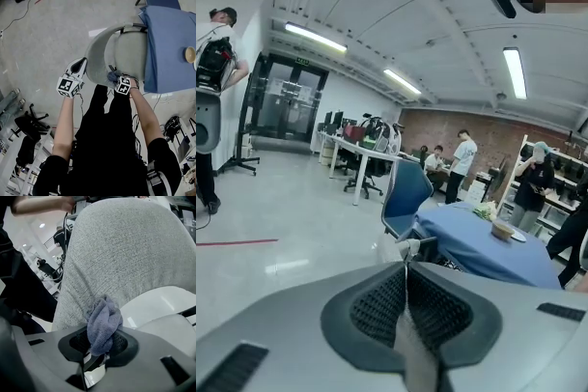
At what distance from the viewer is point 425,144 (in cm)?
463.0

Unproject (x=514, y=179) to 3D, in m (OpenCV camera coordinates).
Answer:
(2.582, -0.328, 2.489)

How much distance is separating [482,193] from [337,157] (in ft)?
11.95

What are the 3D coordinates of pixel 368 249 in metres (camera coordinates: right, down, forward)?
(-0.218, 0.485, 1.286)

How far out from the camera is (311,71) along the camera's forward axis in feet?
10.68

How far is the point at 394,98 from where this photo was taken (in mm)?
4683

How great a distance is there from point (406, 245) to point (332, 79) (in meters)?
5.32

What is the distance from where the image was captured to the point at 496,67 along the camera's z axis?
5.570ft

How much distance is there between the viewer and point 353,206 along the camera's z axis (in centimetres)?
195.6

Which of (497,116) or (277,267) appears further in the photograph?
(497,116)

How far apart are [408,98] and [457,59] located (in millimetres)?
2929

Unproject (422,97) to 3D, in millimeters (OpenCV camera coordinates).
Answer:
(967, -3330, 4247)

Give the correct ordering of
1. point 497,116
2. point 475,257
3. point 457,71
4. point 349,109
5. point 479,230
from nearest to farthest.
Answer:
point 475,257
point 479,230
point 457,71
point 497,116
point 349,109

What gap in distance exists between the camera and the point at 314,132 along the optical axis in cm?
412.8

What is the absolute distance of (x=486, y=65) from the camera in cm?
178.8

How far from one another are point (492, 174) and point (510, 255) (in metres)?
2.29

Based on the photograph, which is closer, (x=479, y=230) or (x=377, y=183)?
(x=479, y=230)

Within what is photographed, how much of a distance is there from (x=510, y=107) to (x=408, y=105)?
3.52 m

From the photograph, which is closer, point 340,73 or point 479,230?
point 479,230

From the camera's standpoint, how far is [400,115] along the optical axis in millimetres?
5399

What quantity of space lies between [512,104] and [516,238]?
3972 millimetres

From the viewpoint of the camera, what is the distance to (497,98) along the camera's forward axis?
81.77 inches

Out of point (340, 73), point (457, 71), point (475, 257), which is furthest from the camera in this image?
point (340, 73)
